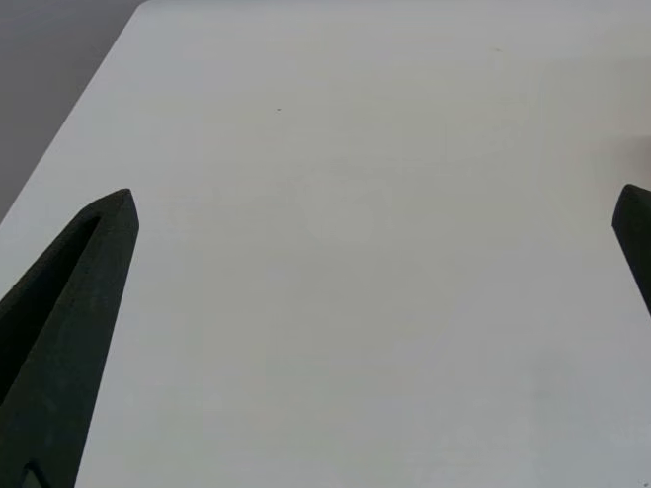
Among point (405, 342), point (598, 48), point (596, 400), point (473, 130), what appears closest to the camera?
point (596, 400)

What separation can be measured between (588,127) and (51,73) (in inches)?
24.17

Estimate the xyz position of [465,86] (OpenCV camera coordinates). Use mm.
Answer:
(120, -134, 537)

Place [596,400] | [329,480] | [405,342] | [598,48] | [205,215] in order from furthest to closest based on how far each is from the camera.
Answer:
1. [598,48]
2. [205,215]
3. [405,342]
4. [596,400]
5. [329,480]

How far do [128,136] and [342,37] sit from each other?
0.232 m

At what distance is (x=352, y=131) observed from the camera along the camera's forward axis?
0.494 meters

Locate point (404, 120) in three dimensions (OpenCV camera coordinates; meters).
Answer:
(0.063, -0.098, 0.503)

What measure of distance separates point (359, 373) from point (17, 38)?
2.068 feet

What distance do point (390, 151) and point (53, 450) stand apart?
16.25 inches

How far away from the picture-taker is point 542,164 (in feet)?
1.496

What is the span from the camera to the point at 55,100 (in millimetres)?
794

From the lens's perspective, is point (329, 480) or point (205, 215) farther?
point (205, 215)

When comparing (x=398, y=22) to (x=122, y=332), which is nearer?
(x=122, y=332)

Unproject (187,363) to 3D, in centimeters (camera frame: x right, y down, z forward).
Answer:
(-7.3, 6.3, 34.2)

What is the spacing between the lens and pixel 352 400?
32.1cm

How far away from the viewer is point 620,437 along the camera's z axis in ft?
0.978

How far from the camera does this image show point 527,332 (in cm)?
34.7

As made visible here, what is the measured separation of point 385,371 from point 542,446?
0.274 feet

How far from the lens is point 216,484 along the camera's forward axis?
291 millimetres

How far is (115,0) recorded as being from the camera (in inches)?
27.78

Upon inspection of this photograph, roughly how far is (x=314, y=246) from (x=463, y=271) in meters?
0.094

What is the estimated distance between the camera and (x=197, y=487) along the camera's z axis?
0.954 ft

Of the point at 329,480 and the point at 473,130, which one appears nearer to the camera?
the point at 329,480
